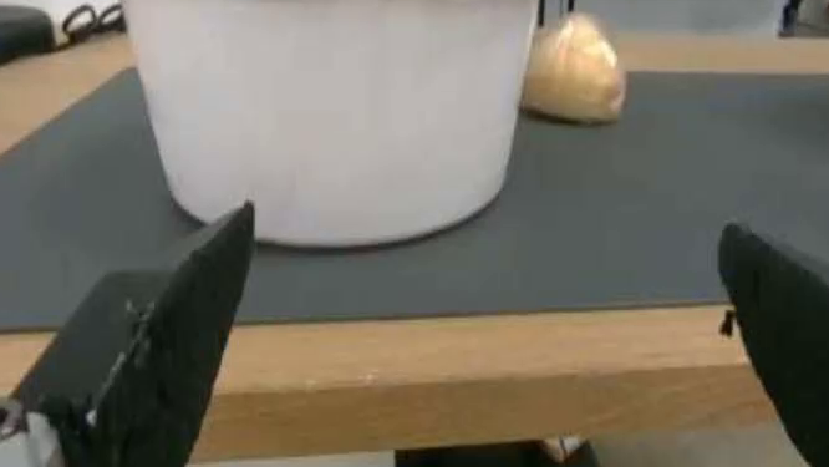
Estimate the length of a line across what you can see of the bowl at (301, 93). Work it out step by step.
Real size ≈ 18.7 cm
Edges: (141, 85), (517, 104)
Size in pixels = √((517 − 141)² + (104 − 85)²) = 376 px
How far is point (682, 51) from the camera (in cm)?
76.2
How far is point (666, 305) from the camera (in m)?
0.278
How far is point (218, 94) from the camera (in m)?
0.266
